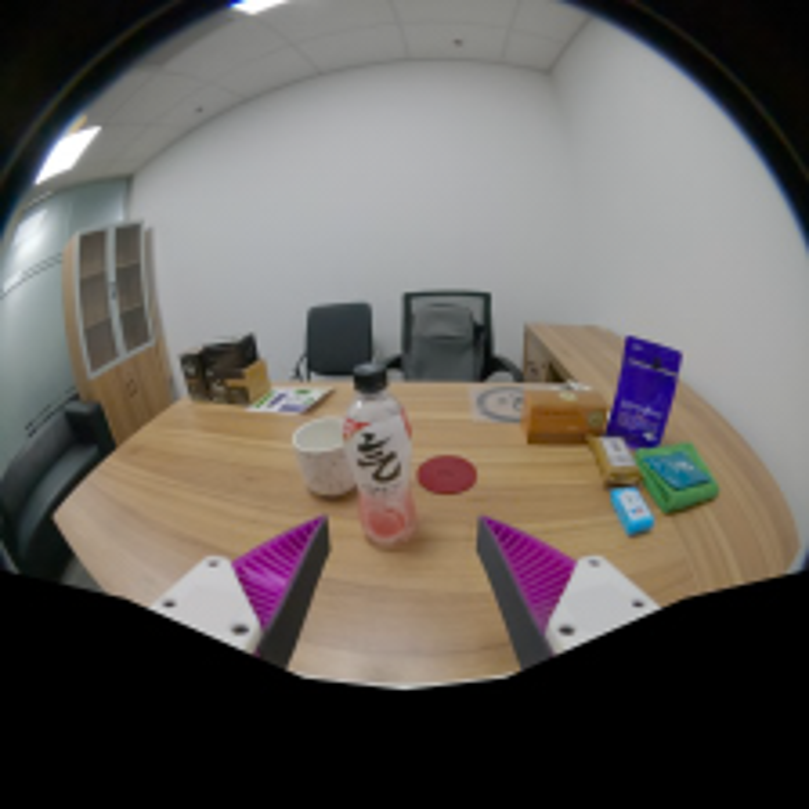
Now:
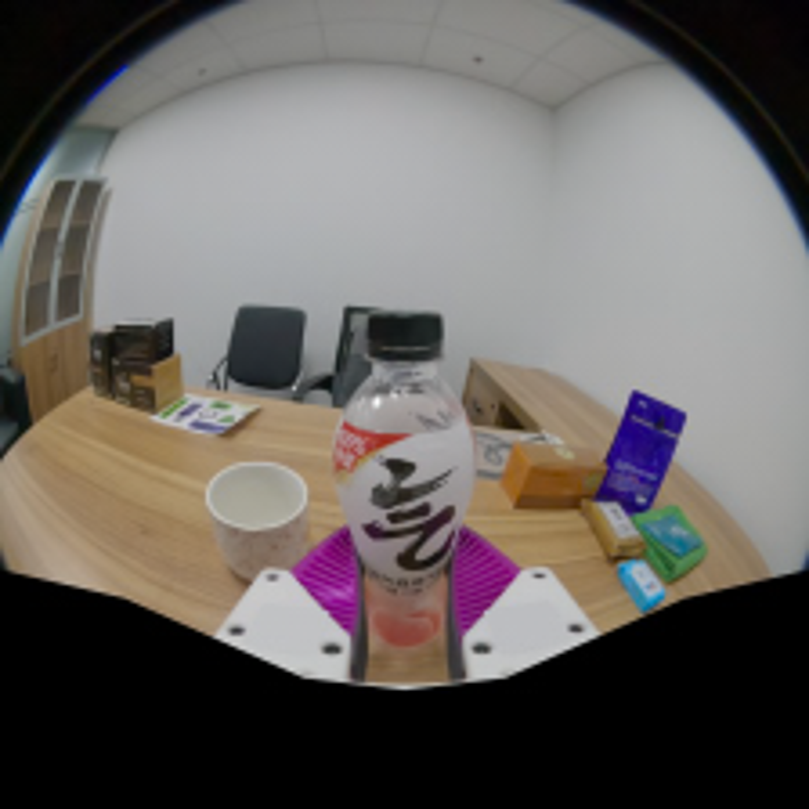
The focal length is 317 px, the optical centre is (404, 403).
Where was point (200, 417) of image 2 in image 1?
[287, 402]
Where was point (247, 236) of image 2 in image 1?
[301, 245]
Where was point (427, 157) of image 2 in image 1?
[447, 142]
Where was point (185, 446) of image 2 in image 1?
[277, 423]
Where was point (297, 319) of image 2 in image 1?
[364, 311]
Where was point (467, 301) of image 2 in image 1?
[516, 270]
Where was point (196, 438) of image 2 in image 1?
[285, 417]
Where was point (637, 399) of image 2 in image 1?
[632, 343]
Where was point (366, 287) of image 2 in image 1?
[420, 272]
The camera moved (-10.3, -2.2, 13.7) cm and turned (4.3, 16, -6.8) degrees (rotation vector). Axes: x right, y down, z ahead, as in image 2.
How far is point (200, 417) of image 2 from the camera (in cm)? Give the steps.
Same point in image 1: (287, 402)
Lens distortion: too large to triangulate
Depth ~ 48.8 cm
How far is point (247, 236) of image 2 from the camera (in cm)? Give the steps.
Same point in image 1: (301, 245)
Lens distortion: too large to triangulate
Depth ~ 139.4 cm
